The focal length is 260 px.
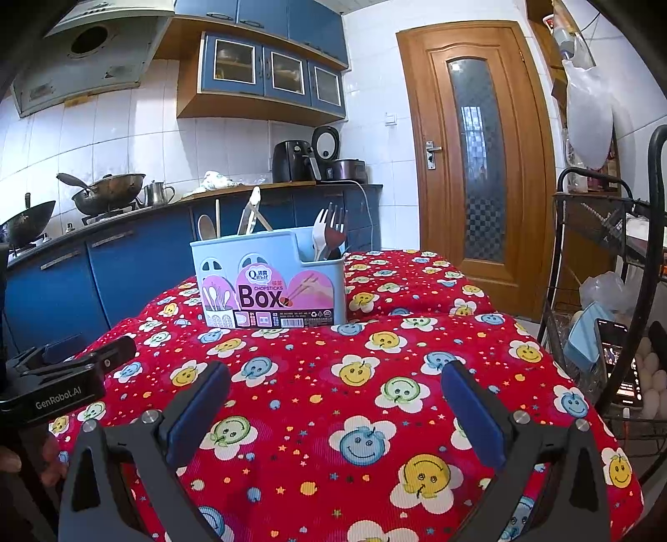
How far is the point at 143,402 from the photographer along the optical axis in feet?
0.54

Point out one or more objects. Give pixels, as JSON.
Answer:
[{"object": "forks", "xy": [332, 233]}]

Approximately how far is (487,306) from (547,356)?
5.78 inches

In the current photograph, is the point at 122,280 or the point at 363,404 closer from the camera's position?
the point at 363,404

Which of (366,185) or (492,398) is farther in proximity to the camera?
(366,185)

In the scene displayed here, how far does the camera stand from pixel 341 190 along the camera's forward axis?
1310 mm

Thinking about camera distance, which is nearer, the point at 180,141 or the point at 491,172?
the point at 180,141

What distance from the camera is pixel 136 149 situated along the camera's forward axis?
2.719ft

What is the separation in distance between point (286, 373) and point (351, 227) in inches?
51.87

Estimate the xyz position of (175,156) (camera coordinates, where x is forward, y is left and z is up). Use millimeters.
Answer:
(1008, 822, 689)

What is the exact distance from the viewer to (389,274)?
0.43m

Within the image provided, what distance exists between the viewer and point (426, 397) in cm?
16.1

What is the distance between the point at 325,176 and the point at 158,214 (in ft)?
3.57

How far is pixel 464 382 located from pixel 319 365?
0.14m

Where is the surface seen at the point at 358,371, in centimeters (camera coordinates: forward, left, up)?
(20.1, -2.0, -6.7)

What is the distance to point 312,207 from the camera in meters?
1.17

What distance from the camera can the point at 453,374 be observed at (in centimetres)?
9.5

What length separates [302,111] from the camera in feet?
4.30
